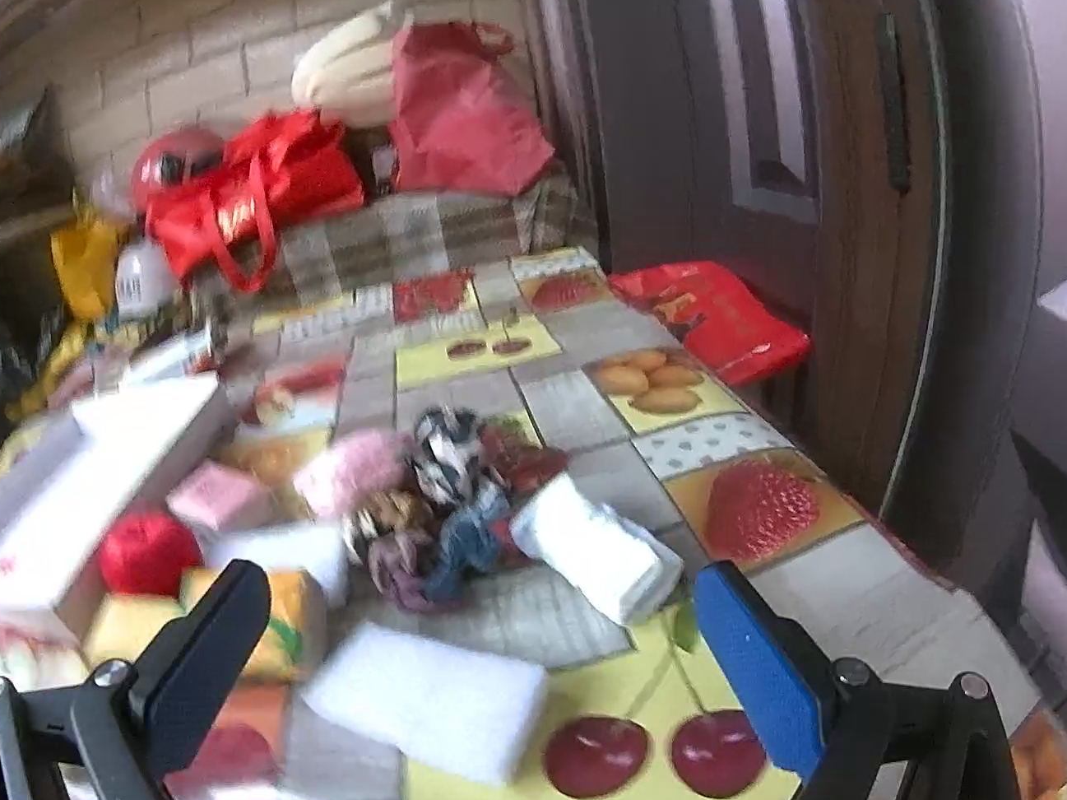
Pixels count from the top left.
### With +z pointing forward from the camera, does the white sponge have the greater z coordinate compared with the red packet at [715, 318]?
no

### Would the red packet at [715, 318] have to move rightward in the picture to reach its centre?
no

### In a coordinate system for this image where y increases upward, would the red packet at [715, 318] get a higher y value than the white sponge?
yes

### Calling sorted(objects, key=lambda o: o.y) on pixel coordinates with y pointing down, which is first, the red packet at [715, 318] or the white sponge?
the red packet

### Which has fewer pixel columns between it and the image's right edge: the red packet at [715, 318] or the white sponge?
the red packet

